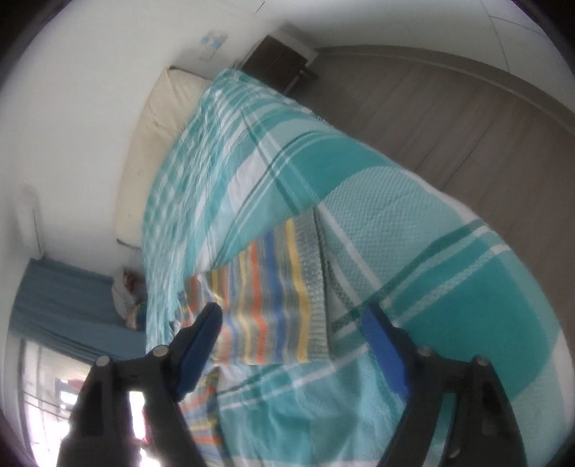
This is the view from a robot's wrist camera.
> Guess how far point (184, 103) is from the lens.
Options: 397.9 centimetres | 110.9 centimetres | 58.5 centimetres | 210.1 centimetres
110.9 centimetres
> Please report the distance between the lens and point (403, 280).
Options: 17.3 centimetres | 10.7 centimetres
10.7 centimetres
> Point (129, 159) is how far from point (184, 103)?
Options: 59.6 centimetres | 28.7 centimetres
59.6 centimetres
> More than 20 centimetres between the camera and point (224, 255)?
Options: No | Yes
Yes
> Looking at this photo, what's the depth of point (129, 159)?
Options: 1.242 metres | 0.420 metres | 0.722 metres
1.242 metres
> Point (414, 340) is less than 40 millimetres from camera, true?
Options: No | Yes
No
